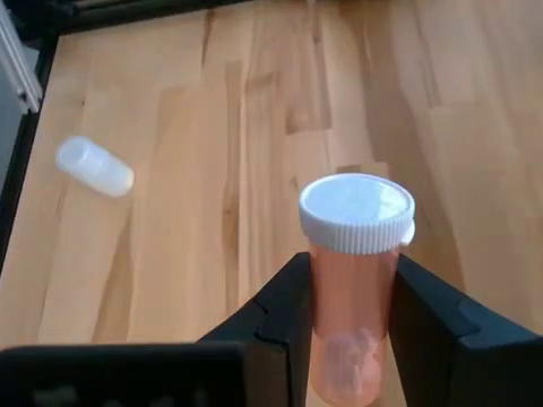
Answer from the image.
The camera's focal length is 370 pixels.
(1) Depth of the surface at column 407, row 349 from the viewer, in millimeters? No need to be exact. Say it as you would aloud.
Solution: Seventy-eight millimetres
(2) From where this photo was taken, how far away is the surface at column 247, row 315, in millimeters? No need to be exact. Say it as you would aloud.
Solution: Sixty-eight millimetres
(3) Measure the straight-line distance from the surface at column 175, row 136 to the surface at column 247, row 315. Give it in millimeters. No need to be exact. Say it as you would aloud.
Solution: Three hundred twenty-seven millimetres
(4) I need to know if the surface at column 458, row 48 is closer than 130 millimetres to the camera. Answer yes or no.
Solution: No
